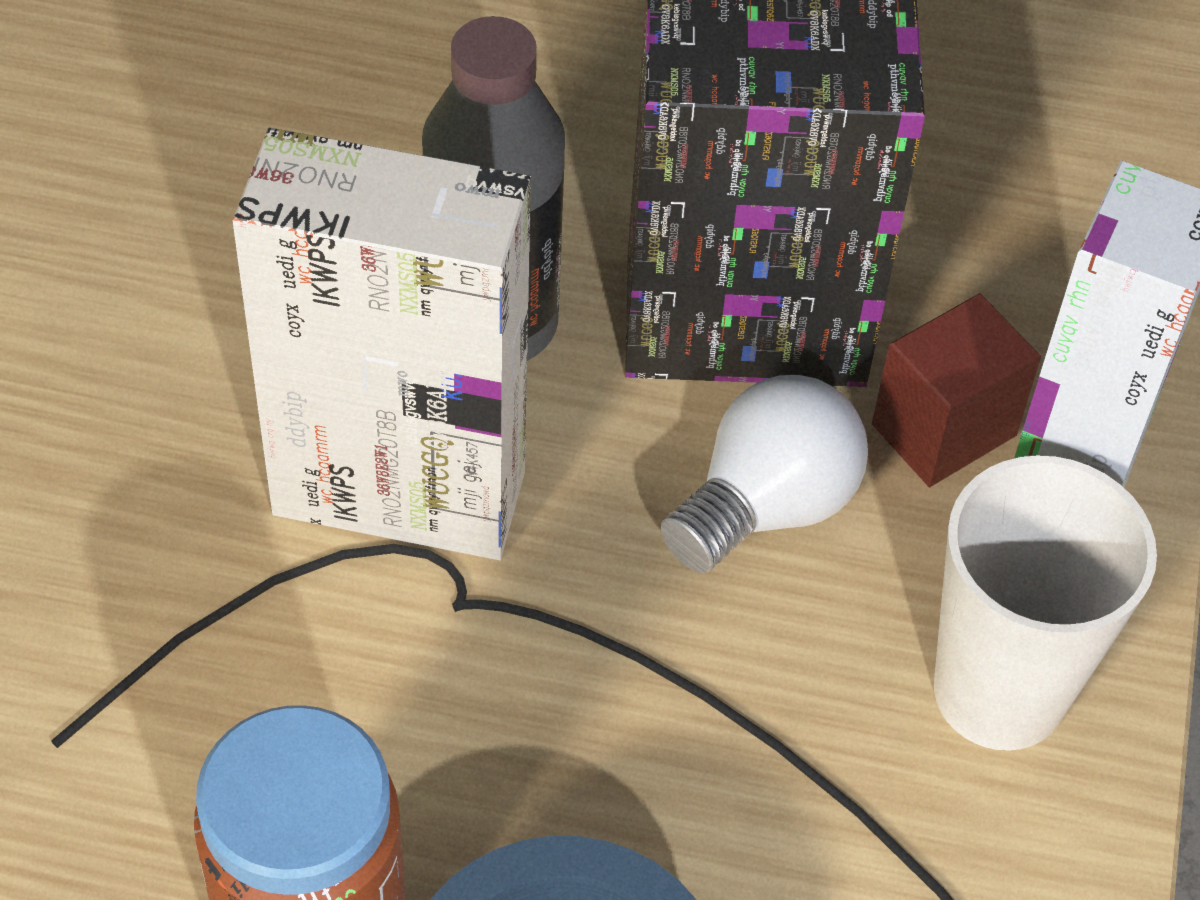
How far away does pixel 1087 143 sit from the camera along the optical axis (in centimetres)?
105.3

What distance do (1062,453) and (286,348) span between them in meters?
0.269

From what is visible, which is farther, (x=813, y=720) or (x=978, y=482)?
(x=813, y=720)

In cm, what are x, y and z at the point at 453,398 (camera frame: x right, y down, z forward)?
(-5.0, -1.8, 84.4)

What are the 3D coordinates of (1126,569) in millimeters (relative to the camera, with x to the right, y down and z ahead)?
(178, 40, 836)

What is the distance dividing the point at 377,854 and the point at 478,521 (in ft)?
0.641

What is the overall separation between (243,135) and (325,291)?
0.822ft

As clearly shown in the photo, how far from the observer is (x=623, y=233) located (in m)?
1.016

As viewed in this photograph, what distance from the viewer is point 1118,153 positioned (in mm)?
1051

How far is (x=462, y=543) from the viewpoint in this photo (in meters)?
0.920

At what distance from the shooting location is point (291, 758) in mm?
733

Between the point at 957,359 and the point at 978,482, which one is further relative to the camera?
the point at 957,359

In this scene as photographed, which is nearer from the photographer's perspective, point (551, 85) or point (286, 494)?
point (286, 494)

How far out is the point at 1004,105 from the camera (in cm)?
106.4

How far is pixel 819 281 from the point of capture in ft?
3.021

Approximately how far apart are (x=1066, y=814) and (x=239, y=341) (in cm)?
36.8

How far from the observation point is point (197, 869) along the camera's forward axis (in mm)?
851
